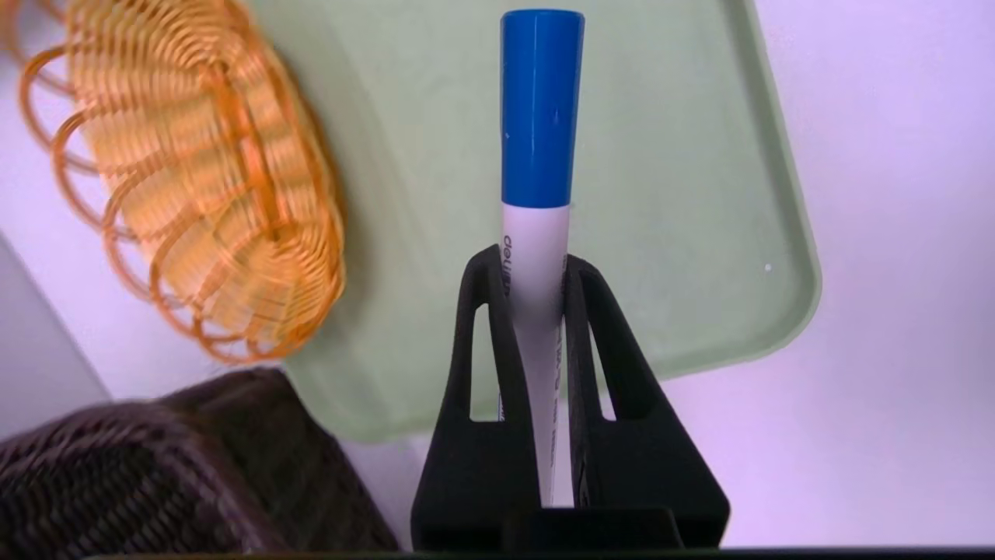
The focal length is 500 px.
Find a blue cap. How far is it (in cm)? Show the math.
Position in the image: (540, 32)
Edges: (501, 108), (576, 108)
Apparent size = 576 − 501 = 75 px
Real size ≈ 1.5 cm
Depth = focal length × real size / apparent size = 500 × 1.5 / 75 = 10.0 cm
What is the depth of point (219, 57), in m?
0.223
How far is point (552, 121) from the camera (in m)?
0.102
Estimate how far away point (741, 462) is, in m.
0.247
